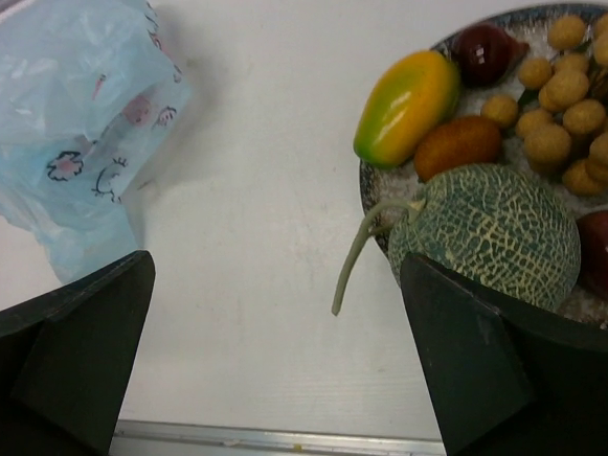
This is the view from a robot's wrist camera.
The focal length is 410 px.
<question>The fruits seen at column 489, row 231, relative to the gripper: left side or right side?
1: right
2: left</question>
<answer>1</answer>
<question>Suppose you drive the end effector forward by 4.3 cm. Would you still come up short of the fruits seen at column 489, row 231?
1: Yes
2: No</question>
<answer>1</answer>
